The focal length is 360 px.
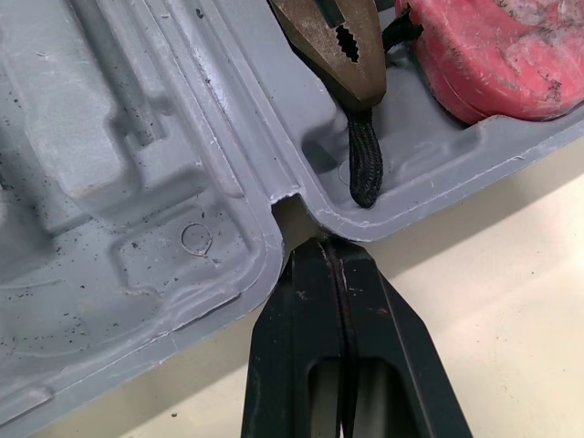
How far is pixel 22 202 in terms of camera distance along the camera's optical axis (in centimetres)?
8.5

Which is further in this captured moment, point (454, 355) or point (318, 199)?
point (454, 355)

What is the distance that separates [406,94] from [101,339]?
4.21 inches

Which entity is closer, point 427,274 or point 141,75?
point 141,75

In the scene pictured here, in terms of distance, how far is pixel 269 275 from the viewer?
7.8cm

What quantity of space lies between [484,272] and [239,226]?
7.4cm

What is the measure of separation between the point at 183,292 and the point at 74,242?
3.4 cm

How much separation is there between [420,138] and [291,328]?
7.2cm

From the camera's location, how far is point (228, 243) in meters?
0.092

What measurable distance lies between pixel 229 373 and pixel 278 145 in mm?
62

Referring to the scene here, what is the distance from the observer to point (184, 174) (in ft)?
0.280

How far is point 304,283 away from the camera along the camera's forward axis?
73mm

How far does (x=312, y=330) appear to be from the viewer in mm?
61

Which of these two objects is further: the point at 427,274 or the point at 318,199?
the point at 427,274

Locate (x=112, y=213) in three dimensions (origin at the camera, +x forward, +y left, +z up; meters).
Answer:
(0.085, 0.043, 0.001)

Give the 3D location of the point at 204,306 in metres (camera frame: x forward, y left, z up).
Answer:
(0.076, 0.019, -0.018)

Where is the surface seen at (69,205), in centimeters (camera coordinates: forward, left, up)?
(8.9, 5.5, 0.4)

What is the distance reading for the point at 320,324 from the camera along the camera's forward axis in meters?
0.062

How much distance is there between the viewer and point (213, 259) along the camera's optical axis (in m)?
0.091

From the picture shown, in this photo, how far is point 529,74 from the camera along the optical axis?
8.9 cm

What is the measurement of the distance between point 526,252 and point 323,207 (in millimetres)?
70
